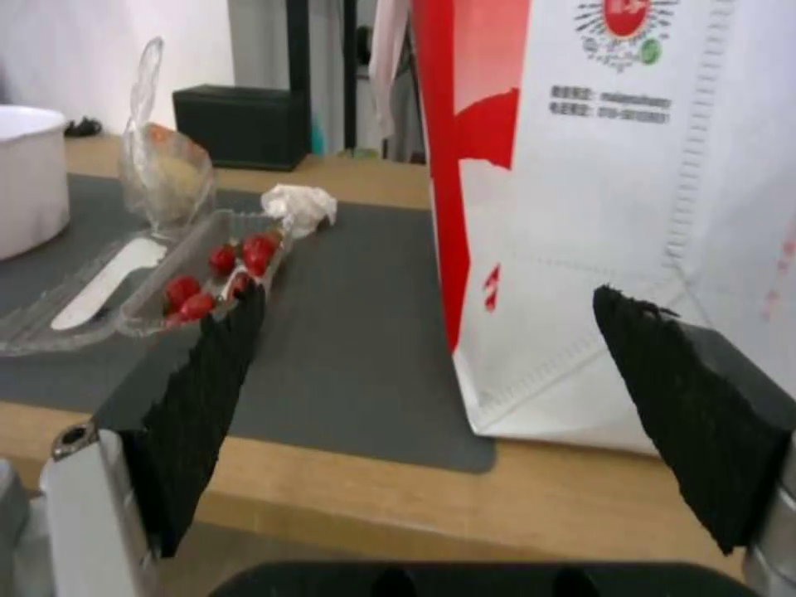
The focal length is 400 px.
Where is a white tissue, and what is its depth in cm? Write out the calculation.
Position in the image: (308, 204)
Endpoints: (264, 211), (336, 211)
Size in pixels = 336 - 264 = 72 px
Real size ~ 9.0 cm
Distance = focal length * real size / size in pixels = 400 * 9.0 / 72 = 50.0 cm
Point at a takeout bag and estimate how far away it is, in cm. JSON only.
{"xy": [612, 138], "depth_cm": 20.8}
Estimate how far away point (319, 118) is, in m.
1.156
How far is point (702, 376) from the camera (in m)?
0.084
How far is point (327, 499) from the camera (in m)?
0.231
